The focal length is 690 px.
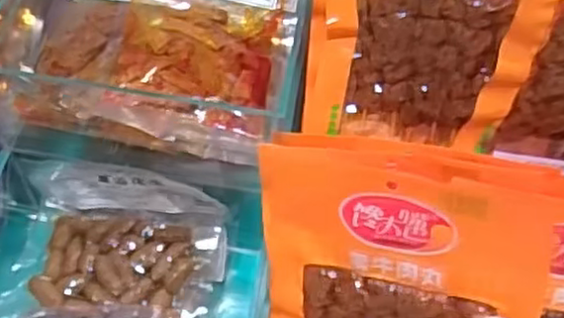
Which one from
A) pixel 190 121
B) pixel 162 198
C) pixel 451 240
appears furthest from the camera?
pixel 162 198

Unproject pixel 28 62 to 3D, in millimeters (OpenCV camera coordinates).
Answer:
(-189, -71, 494)

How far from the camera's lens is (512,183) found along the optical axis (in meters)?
0.412

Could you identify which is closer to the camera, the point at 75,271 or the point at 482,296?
the point at 482,296

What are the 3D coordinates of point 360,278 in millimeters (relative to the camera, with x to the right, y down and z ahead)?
(49, 75, 450)

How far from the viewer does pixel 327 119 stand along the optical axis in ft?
1.633

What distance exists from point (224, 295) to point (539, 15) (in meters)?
0.306

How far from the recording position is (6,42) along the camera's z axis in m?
0.487

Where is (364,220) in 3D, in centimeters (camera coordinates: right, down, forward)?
(4.9, 3.7, 42.6)

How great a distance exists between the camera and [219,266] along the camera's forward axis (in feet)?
1.770

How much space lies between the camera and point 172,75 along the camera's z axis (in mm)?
471

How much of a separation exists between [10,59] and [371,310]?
1.010 feet

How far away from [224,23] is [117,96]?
0.110 metres

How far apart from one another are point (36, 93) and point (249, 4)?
6.81 inches

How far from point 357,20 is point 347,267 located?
0.546 ft

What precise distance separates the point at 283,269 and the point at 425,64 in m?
0.167

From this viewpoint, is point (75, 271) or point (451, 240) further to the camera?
point (75, 271)

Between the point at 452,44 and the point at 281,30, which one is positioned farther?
the point at 281,30

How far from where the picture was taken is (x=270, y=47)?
526mm

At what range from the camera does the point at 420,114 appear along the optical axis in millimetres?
486

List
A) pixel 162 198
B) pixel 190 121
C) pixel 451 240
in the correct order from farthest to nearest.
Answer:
pixel 162 198
pixel 190 121
pixel 451 240

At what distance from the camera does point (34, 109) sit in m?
0.473

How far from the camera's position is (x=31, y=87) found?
1.542 ft
